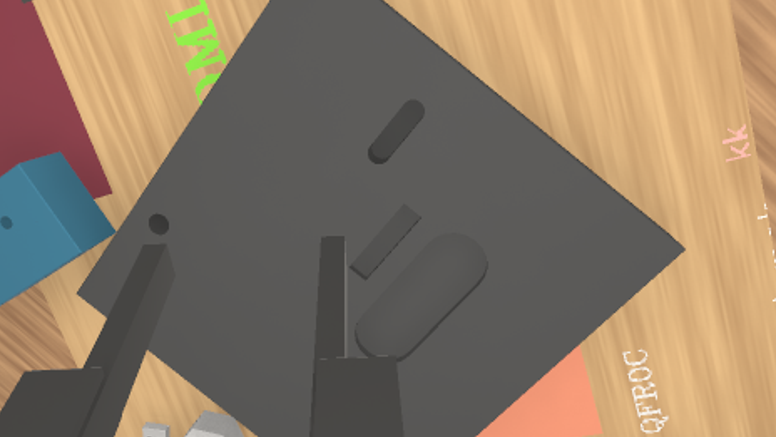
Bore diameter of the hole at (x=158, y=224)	0.9 centimeters
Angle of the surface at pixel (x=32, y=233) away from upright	90°
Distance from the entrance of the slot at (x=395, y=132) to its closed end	1.0 centimeters
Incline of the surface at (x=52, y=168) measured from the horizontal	90°
